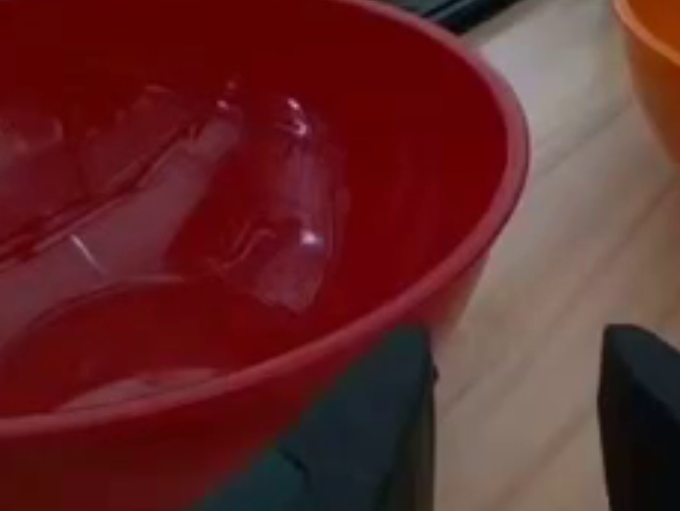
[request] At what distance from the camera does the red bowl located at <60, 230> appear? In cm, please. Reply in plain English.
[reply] In this image, the depth of the red bowl located at <60, 230> is roughly 38.5 cm.
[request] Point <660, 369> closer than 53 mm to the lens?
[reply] no
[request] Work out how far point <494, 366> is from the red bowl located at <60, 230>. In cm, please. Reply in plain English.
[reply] As the crow flies, point <494, 366> to the red bowl located at <60, 230> is 17.6 cm.
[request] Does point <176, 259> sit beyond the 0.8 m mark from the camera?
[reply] no
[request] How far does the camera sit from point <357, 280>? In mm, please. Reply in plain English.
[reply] Relative to the camera, point <357, 280> sits at a depth of 364 mm.
